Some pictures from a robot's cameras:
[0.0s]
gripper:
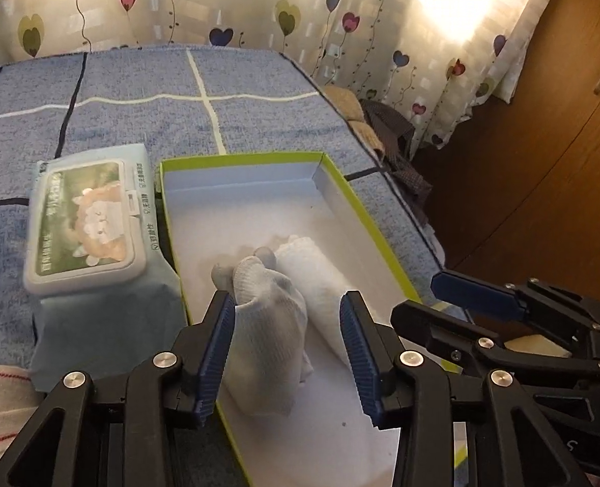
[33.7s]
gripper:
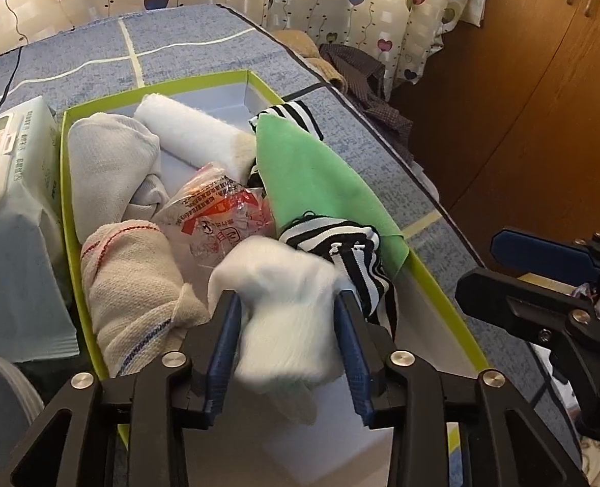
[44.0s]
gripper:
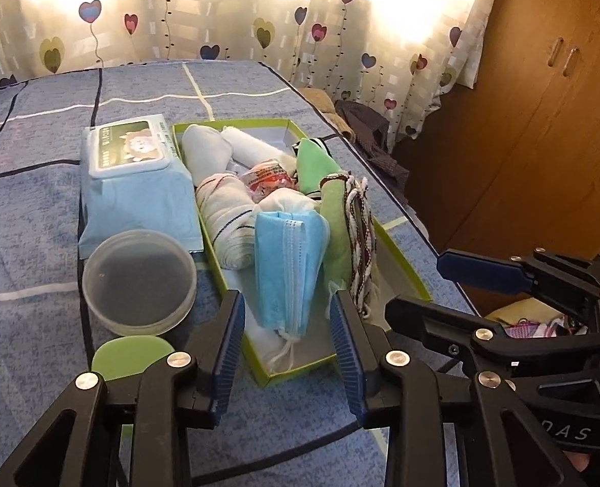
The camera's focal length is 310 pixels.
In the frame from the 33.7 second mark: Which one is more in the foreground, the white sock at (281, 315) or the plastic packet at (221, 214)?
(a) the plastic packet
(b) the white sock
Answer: b
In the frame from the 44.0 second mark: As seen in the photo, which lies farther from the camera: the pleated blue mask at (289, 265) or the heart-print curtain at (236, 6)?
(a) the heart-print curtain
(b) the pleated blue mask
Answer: a
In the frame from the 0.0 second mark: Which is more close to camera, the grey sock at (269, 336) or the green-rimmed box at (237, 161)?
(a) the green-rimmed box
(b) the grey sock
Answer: b
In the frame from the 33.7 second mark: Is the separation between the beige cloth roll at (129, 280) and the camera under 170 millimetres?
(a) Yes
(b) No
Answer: a
